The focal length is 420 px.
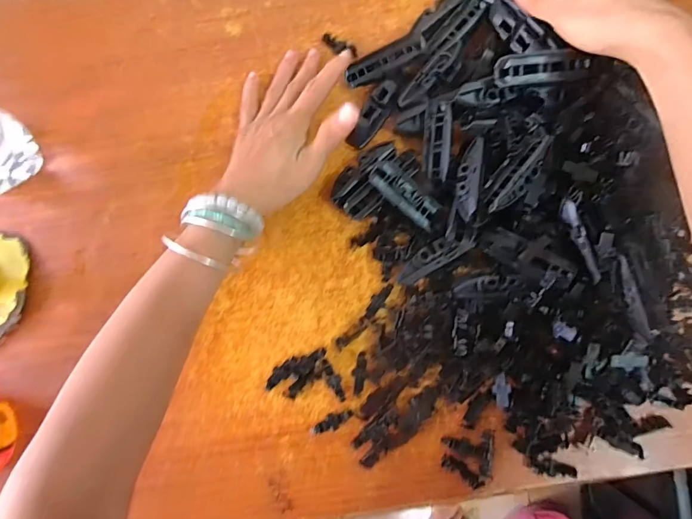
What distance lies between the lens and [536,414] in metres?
0.32

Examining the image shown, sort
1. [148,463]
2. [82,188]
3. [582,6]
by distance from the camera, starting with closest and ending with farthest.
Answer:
[582,6] < [148,463] < [82,188]

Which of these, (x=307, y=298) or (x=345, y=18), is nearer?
(x=307, y=298)

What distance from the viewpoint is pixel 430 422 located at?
332 millimetres

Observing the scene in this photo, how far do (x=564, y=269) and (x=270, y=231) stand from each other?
23.6cm

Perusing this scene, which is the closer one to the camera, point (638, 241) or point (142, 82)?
point (638, 241)

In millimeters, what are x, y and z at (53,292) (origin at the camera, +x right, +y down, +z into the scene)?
(-250, 28, 355)

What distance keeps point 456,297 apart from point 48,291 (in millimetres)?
342

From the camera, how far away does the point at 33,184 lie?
1.229 feet

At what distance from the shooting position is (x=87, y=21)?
0.39 m

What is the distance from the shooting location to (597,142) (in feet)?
1.05

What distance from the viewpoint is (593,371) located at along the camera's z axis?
12.43 inches

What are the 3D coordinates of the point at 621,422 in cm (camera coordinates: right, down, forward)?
(21.4, 12.6, 32.4)

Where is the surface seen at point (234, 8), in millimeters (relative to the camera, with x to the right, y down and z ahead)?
(-105, -236, 391)

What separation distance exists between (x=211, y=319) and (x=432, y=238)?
7.70 inches

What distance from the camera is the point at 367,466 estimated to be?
0.33m

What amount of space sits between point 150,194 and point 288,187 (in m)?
0.13

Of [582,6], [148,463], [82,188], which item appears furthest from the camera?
[82,188]

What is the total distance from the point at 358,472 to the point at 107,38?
44.2cm

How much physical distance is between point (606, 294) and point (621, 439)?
11.2 cm

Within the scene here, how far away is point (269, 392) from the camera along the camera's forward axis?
0.34 metres

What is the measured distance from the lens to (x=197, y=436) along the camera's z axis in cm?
34.0
